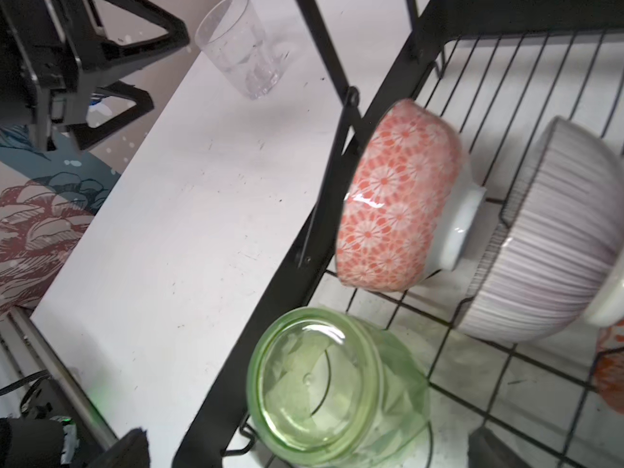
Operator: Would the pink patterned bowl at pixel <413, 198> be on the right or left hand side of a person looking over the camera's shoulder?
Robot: right
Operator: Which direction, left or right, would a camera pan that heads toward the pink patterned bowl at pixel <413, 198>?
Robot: right
